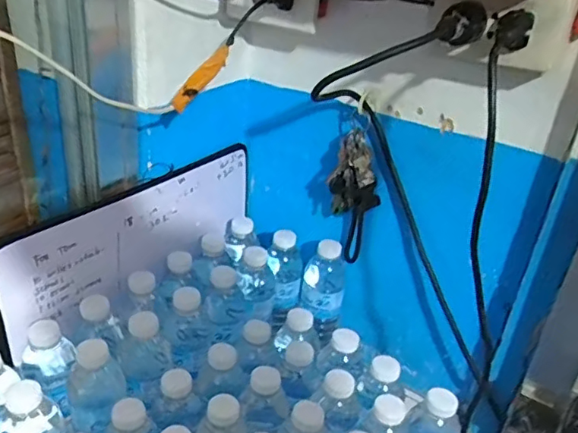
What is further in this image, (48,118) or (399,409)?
(48,118)

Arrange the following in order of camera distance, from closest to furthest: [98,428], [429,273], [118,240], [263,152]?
1. [98,428]
2. [118,240]
3. [429,273]
4. [263,152]

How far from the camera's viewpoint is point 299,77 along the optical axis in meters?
0.729

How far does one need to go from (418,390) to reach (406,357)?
59 millimetres

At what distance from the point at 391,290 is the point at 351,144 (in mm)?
220

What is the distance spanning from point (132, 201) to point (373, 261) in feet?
1.081

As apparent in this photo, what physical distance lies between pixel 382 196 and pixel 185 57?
0.976 ft

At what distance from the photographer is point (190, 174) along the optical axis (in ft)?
2.323

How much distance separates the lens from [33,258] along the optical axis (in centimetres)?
55.5

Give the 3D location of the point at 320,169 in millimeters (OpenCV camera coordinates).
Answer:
(44, -65, 757)

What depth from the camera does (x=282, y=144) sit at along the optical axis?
773mm

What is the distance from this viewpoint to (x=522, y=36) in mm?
508

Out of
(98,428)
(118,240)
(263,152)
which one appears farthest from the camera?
(263,152)

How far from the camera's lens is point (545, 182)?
61.0cm

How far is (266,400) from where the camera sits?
579 millimetres

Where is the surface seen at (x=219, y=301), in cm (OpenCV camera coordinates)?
(-9.1, 11.0, 70.2)

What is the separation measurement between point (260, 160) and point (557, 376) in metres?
0.706

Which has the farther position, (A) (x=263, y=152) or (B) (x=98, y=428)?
(A) (x=263, y=152)

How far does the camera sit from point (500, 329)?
0.688 metres

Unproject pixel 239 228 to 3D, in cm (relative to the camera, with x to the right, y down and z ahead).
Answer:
(-7.1, 1.8, 78.0)

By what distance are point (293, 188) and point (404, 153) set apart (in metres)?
0.176

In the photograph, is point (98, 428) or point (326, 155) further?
point (326, 155)

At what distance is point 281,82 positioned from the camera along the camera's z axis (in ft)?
2.437
